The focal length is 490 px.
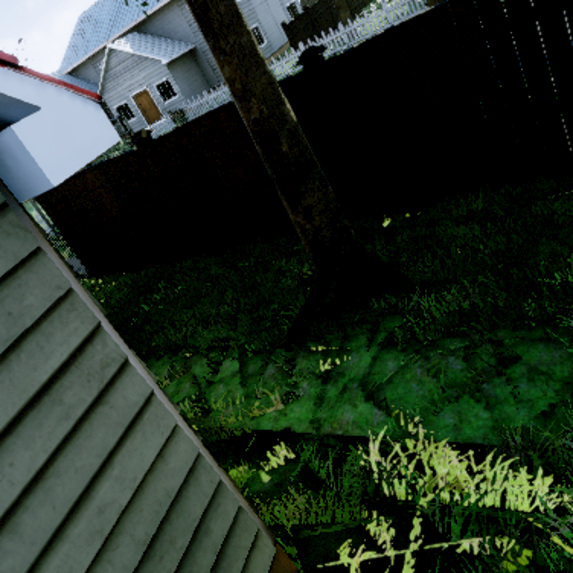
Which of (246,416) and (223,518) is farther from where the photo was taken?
(246,416)

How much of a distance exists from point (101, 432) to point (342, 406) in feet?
8.77

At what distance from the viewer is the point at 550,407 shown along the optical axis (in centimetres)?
377

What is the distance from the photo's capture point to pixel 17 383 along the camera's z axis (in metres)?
2.05

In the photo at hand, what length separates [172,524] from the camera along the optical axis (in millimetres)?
2704

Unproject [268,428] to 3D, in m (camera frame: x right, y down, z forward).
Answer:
(-0.20, 1.32, 4.80)

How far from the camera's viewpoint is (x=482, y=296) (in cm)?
491

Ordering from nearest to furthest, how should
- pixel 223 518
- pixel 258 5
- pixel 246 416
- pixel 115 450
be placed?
pixel 115 450 < pixel 223 518 < pixel 246 416 < pixel 258 5

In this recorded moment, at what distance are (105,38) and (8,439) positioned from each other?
3533cm

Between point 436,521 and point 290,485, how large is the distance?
3.69 ft

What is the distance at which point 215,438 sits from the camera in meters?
5.16

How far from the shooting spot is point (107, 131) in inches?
88.6

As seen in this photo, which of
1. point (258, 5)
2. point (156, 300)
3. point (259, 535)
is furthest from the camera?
point (258, 5)

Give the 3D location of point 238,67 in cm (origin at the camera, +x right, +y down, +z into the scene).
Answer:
(-48, -213, 451)

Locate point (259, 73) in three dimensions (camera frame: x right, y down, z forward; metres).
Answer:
(-0.28, -2.09, 4.58)

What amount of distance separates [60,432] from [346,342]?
354 centimetres

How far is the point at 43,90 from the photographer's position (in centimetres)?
198

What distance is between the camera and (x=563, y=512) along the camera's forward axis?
3.46 metres

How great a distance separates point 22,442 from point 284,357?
3700 mm

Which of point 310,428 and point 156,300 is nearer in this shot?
point 310,428

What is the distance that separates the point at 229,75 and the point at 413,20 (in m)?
2.31

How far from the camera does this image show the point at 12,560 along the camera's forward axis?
1.98m
